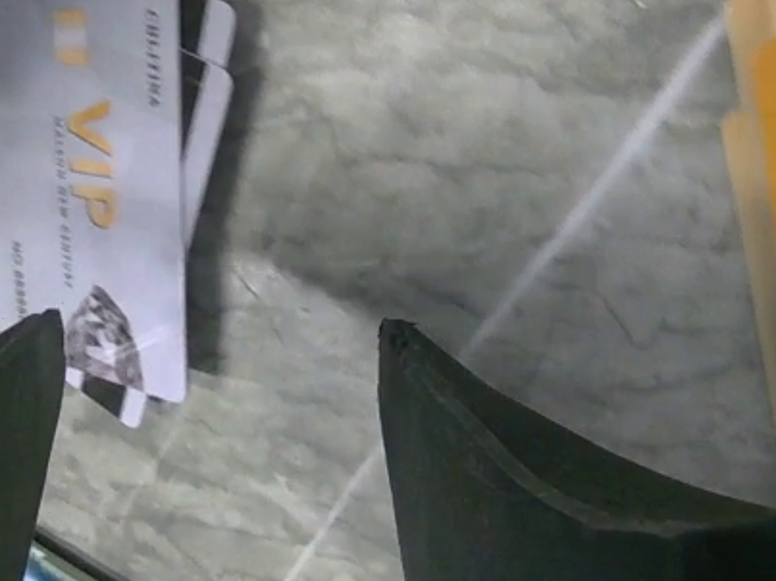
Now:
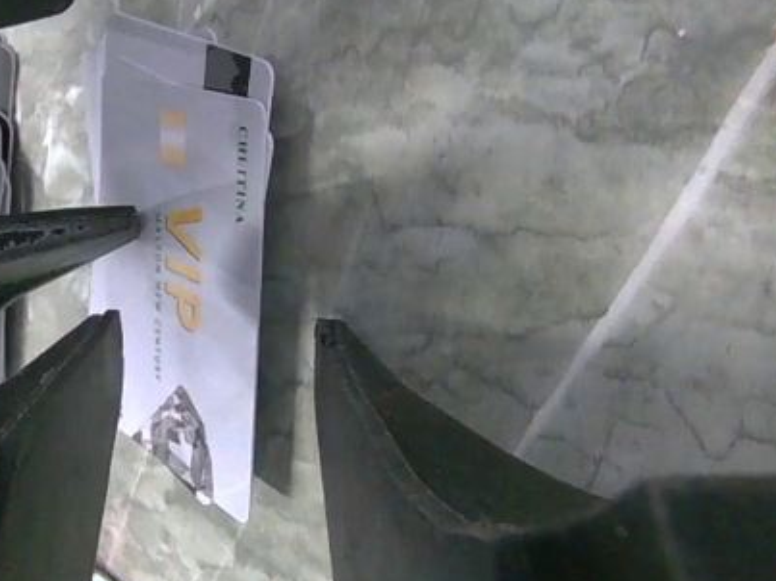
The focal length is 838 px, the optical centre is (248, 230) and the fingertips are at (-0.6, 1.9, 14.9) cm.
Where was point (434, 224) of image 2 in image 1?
[394, 159]
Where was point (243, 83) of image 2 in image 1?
[198, 20]
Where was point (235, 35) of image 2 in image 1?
out of view
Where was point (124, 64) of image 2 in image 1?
out of view
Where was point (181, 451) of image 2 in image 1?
[102, 352]
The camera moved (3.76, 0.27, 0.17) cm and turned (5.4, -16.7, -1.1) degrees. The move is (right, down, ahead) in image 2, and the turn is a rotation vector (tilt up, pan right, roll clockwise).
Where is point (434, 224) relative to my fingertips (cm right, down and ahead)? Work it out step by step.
Same point in image 1: (394, 159)
Lens distortion: small
Without the rotation = (394, 159) rotated by (-5.4, 16.7, 1.1) degrees = (667, 241)
Shift in x = 667 - 434 = 233 px
Pixels from centre = 667 - 248 = 419 px
Depth = (focal length · move right - pixels from centre · move ahead) / shift = (838 · 3.76 - 419 · 0.17) / 233 = (3150.88 - 71.23) / 233 = 3079.65 / 233 = 13.2 cm
Right of the camera = (x - centre x) · depth / focal length = (434 - 248) · 13.2 / 838 = 2.9 cm
Down from the camera = (y - centre y) · depth / focal length = (224 - 230) · 13.2 / 838 = -0.1 cm
Offset = (right, down, depth) - fingertips = (2.9, -0.1, 13.2) - (-0.6, 1.9, 14.9) = (3.5, -2.0, -1.7) cm
Is that point where the fingertips would close? no
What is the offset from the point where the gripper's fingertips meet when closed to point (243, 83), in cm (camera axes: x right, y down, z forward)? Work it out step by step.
Same point in image 1: (198, 20)
Lens distortion: small
Without the rotation = (198, 20) rotated by (-5.4, 16.7, 1.1) degrees = (448, 100)
Shift in x = 448 - 243 = 205 px
Pixels from centre = 448 - 248 = 200 px
Depth = (focal length · move right - pixels from centre · move ahead) / shift = (838 · 3.76 - 200 · 0.17) / 205 = (3150.88 - 34) / 205 = 3116.88 / 205 = 15.2 cm
Right of the camera = (x - centre x) · depth / focal length = (243 - 248) · 15.2 / 838 = -0.1 cm
Down from the camera = (y - centre y) · depth / focal length = (83 - 230) · 15.2 / 838 = -2.7 cm
Offset = (right, down, depth) - fingertips = (-0.1, -2.7, 15.2) - (-0.6, 1.9, 14.9) = (0.5, -4.6, 0.3) cm
Is that point where the fingertips would close? no
